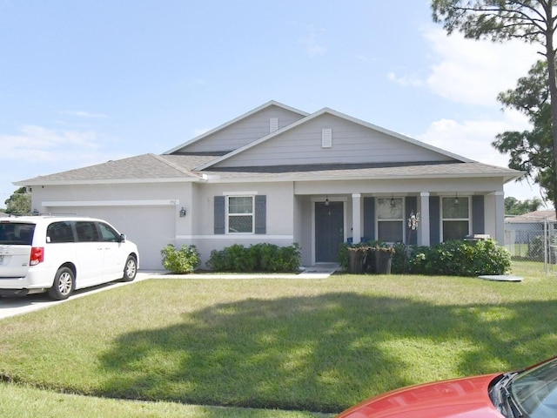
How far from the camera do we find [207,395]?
16.2 feet

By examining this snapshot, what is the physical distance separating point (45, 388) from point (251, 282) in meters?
6.32

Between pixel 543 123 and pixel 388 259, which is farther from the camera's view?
pixel 543 123

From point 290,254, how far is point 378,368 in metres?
8.78

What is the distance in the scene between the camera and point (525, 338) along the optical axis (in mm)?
6156

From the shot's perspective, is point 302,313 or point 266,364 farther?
point 302,313

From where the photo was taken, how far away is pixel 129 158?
17.5m

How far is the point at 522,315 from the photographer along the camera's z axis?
23.6 ft

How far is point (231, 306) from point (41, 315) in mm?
3226

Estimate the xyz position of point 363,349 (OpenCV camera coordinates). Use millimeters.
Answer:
(1063, 1761, 5801)

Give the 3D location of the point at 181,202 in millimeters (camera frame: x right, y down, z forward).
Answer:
(-3099, -208, 14789)

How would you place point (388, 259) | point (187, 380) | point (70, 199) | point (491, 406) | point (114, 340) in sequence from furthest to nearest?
1. point (70, 199)
2. point (388, 259)
3. point (114, 340)
4. point (187, 380)
5. point (491, 406)

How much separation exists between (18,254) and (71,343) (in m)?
3.43

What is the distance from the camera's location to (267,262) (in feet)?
46.5

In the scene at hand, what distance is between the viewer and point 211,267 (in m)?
15.1

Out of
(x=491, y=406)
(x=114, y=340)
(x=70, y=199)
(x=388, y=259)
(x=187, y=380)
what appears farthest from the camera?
(x=70, y=199)

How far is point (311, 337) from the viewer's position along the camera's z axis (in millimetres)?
6277

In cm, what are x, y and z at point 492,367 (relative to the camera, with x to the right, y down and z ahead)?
(249, 184, 540)

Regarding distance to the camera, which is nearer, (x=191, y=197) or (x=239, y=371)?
(x=239, y=371)

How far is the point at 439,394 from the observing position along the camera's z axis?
9.29ft

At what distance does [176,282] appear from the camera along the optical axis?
11484mm

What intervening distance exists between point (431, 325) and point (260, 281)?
17.8 ft

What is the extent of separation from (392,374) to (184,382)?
2.34 metres
